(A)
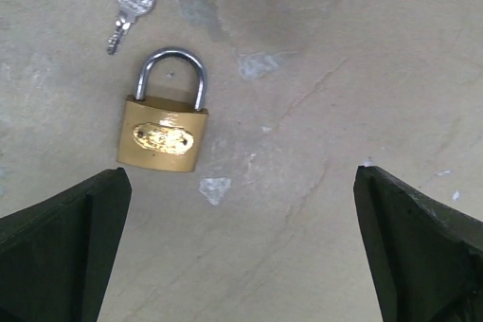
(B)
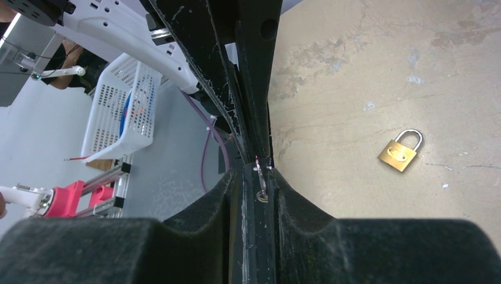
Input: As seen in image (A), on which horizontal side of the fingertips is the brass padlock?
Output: Left.
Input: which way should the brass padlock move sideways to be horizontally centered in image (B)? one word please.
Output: Left.
